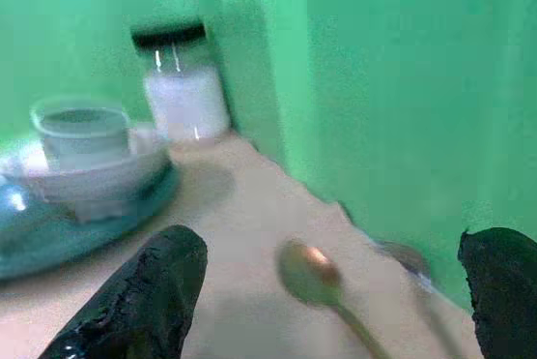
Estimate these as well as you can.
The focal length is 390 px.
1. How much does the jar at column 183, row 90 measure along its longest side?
14.1 centimeters
